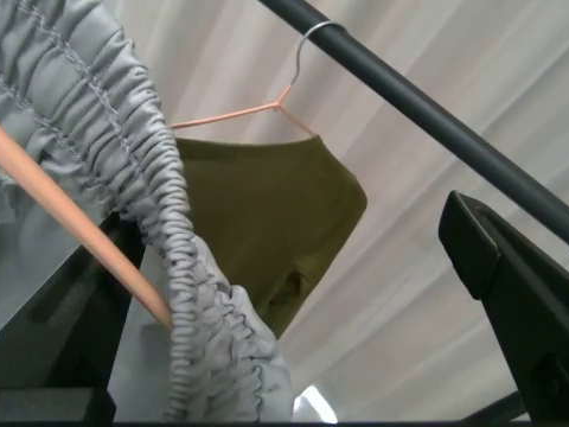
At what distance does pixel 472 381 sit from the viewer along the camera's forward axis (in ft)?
3.827

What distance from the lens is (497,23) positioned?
83.1cm

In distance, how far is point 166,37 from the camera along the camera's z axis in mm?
1122

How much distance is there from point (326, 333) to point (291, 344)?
0.485ft

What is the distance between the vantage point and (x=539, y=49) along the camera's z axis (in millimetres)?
822

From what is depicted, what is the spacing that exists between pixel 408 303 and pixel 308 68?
726 millimetres

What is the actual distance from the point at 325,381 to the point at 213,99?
1050mm

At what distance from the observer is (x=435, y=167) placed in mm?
976

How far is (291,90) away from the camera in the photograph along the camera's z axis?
1.041 meters

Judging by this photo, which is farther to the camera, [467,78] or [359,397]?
[359,397]

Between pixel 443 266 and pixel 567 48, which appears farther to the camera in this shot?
pixel 443 266

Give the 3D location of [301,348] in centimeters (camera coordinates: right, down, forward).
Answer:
(5.9, 47.2, 134.5)

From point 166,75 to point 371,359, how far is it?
113.1cm

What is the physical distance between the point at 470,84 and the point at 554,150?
239 mm

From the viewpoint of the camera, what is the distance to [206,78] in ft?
3.711

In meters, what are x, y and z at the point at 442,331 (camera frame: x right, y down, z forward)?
(0.465, 0.348, 1.141)

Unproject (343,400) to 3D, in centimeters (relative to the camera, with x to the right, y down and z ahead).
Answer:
(21.1, 67.8, 138.9)

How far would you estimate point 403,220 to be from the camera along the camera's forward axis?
1.053 meters

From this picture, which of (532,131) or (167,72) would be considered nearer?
(532,131)

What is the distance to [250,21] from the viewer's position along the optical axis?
101.8cm

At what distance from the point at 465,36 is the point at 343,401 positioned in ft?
3.996
